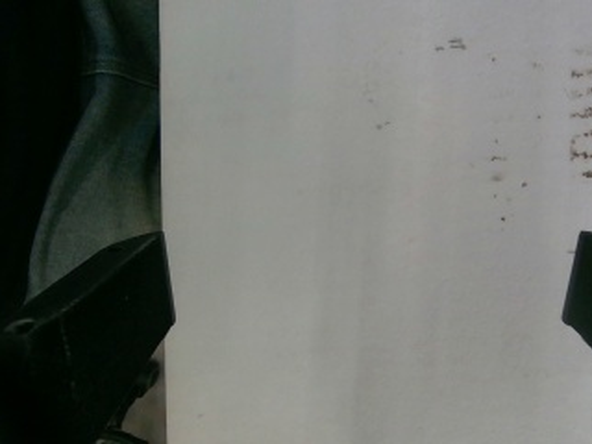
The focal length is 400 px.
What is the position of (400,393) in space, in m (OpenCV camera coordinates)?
(0.057, 0.093, 0.214)

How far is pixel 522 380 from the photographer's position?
8.13 inches

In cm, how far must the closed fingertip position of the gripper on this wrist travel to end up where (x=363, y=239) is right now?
10.5

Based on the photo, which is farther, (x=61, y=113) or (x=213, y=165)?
(x=61, y=113)

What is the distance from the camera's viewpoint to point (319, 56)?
0.215 m

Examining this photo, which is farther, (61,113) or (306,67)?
(61,113)

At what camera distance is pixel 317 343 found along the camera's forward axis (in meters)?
0.219

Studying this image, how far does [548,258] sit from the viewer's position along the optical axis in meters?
0.204

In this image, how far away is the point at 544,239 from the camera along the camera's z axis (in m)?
0.204

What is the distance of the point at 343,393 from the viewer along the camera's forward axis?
0.714 ft

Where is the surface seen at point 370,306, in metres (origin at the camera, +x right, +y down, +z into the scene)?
(0.041, 0.046, 0.215)

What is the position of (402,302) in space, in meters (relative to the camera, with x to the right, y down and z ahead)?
(0.058, 0.043, 0.213)

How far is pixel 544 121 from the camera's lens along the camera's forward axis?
0.202 metres

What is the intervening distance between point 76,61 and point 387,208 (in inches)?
10.87

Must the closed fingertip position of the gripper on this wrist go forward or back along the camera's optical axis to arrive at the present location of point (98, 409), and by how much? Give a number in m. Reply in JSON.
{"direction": "back", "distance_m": 0.038}

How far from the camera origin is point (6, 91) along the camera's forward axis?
11.03 inches

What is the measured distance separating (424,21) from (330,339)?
178 mm

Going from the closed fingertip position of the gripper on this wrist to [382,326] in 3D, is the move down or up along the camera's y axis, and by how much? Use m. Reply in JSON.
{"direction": "down", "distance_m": 0.050}

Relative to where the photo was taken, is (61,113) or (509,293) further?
(61,113)

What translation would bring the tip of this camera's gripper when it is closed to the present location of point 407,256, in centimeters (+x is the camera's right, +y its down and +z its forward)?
(4.2, 1.2, 10.1)

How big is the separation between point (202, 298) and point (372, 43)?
166 mm

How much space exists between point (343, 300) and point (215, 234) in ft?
0.257

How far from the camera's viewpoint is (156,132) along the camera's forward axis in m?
0.360

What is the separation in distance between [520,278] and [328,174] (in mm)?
117
